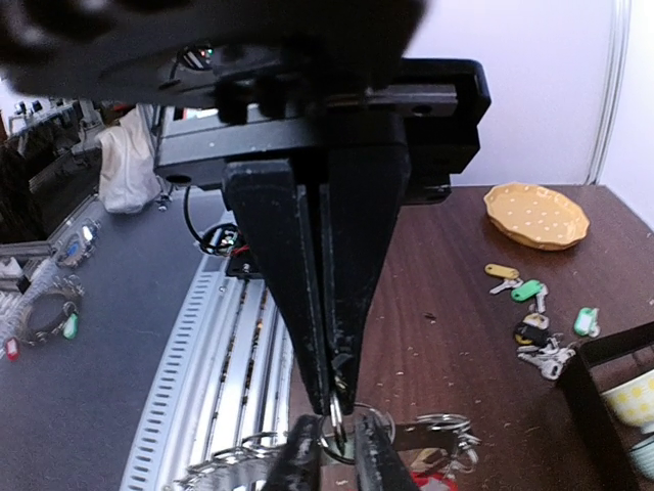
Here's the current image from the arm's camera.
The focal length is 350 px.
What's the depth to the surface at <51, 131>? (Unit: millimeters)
2918 mm.
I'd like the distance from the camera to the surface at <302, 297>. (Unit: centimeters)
8.8 cm.
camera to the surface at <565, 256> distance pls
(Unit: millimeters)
463 mm.
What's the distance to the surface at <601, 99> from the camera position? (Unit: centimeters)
58.3 cm.
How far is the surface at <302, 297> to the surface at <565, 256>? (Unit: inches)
20.9 in.
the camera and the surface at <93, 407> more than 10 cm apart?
Yes.
